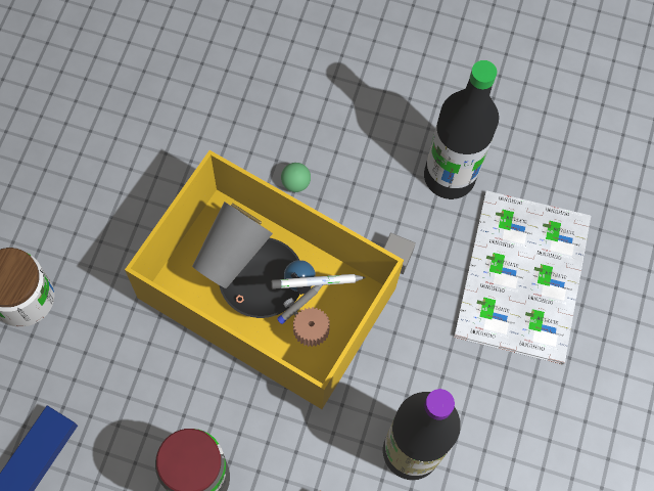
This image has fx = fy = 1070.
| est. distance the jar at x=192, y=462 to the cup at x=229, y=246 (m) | 0.30 |
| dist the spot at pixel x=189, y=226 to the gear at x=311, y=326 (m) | 0.24 |
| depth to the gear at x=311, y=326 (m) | 1.41 |
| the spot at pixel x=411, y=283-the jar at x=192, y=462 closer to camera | jar at x=192, y=462 |
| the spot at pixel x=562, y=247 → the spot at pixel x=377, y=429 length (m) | 0.37 |
